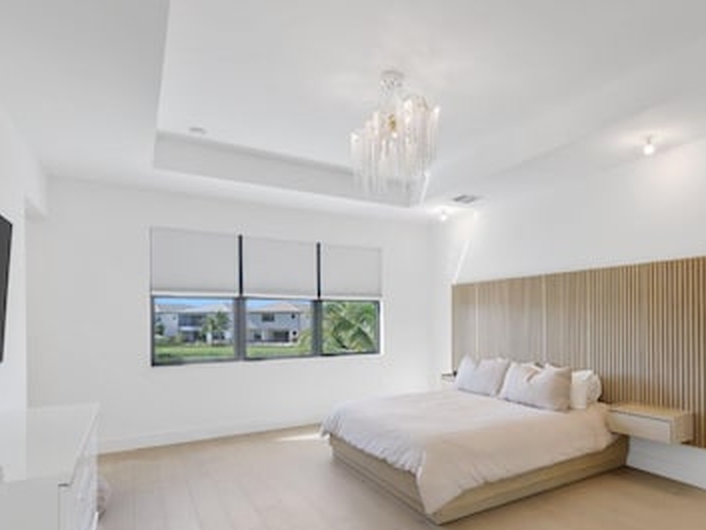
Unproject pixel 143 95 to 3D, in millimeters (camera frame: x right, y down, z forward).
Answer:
(-1164, -979, 3282)

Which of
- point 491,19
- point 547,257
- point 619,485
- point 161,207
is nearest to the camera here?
point 491,19

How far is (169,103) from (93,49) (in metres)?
1.20

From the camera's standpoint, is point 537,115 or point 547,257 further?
point 547,257

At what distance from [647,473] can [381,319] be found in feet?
12.4

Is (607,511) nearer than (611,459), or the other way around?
(607,511)

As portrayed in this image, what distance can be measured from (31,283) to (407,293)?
154 inches

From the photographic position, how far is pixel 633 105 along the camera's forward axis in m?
2.89

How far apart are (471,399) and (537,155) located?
2.33 m

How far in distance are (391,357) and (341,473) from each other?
8.34 feet

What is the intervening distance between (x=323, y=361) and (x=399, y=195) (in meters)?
2.25

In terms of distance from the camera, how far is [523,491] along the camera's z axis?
3.06 m

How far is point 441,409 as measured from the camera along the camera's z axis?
12.8ft

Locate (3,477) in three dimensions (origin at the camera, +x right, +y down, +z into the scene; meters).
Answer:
(-1.20, 0.78, 1.93)

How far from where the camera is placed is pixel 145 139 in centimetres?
403

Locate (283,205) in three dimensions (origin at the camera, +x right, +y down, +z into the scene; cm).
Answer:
(-69, -65, 580)

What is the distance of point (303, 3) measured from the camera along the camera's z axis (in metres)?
2.60

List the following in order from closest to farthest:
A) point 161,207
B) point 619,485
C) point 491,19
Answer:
1. point 491,19
2. point 619,485
3. point 161,207

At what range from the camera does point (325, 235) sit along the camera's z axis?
6.10 m

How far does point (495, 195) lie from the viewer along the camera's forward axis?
4.97 m

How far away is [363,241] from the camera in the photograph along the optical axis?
631cm

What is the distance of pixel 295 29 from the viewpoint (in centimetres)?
283

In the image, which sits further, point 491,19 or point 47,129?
point 47,129
